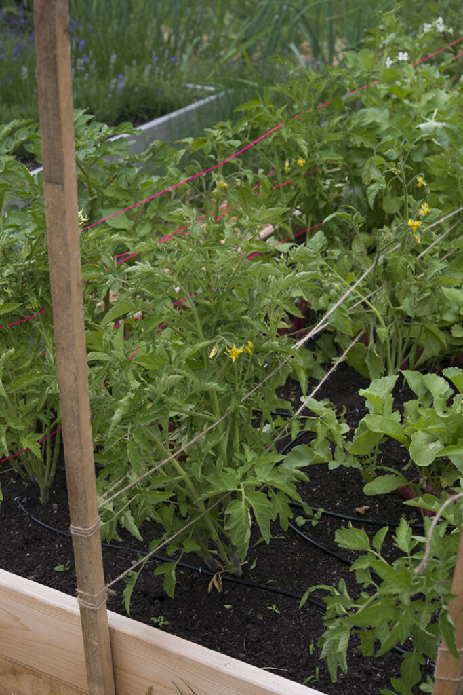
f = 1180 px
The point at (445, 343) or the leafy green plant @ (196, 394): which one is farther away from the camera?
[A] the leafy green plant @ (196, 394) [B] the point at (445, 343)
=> [B] the point at (445, 343)
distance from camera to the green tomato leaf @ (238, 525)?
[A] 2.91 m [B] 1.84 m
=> [B] 1.84 m
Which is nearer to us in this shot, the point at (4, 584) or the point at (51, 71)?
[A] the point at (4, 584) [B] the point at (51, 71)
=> [B] the point at (51, 71)
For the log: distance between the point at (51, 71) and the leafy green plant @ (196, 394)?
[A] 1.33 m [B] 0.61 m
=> [B] 0.61 m
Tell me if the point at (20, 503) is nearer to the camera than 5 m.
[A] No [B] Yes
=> [B] Yes
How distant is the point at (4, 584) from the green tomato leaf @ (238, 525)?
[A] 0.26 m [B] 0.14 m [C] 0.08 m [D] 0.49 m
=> [D] 0.49 m
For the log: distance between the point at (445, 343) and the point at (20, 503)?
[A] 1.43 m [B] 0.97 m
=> [B] 0.97 m
